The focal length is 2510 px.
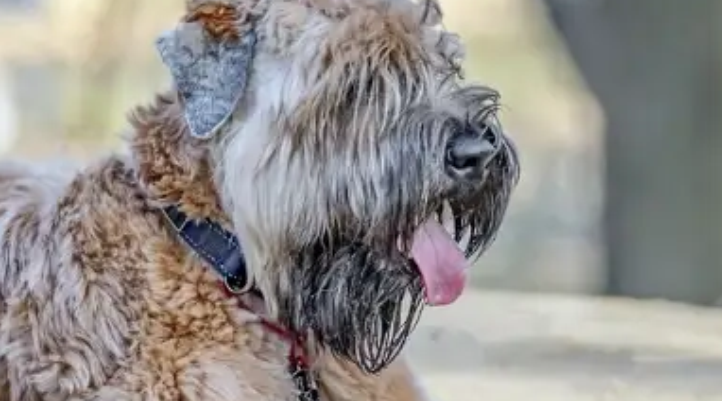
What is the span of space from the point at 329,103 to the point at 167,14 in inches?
612

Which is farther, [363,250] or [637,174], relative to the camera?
[637,174]

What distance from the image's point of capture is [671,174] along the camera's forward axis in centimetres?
1490

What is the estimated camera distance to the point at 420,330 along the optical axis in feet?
34.0

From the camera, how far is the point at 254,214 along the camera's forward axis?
589 cm

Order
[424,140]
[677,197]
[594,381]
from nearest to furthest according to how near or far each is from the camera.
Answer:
1. [424,140]
2. [594,381]
3. [677,197]

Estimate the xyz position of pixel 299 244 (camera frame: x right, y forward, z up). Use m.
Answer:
(-0.14, 5.86, -0.10)

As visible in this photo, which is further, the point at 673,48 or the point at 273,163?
the point at 673,48

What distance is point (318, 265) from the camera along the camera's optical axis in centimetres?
591

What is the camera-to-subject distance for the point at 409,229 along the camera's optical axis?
5892 millimetres

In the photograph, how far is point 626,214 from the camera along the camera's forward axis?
598 inches

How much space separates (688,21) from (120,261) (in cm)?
926

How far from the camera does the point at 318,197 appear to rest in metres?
5.85

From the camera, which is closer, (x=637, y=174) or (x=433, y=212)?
(x=433, y=212)

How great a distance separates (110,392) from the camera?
5811 mm

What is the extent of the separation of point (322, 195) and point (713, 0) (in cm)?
924

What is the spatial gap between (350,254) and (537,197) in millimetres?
17335

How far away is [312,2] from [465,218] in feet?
2.08

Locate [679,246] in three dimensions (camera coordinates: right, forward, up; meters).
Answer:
(1.87, 14.82, -0.27)

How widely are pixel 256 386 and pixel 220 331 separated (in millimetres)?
155

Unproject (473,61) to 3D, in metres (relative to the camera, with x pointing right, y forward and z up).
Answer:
(1.11, 24.97, 1.37)

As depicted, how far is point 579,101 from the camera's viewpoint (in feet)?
81.0

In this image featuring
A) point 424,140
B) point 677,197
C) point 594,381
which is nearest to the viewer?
point 424,140
